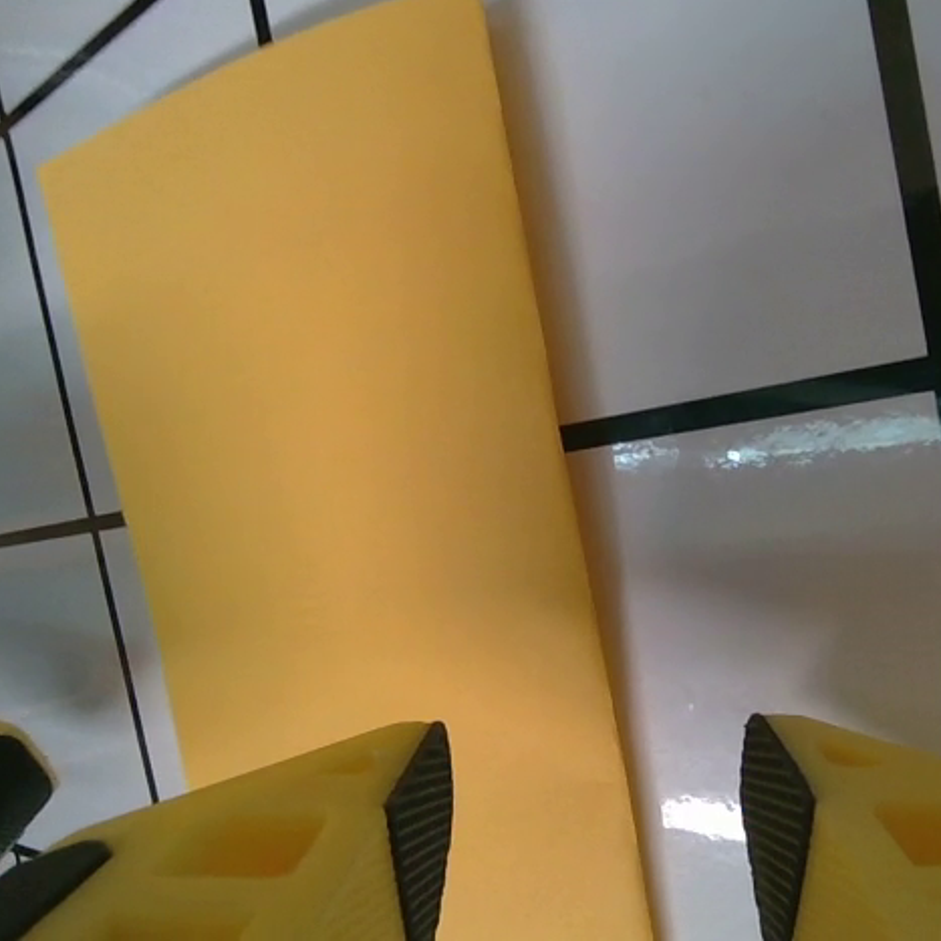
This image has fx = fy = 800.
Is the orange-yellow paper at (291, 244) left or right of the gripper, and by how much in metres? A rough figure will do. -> 0.05 m left
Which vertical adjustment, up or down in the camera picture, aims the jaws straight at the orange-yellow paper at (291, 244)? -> Up
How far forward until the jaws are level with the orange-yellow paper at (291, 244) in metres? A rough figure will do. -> 0.06 m
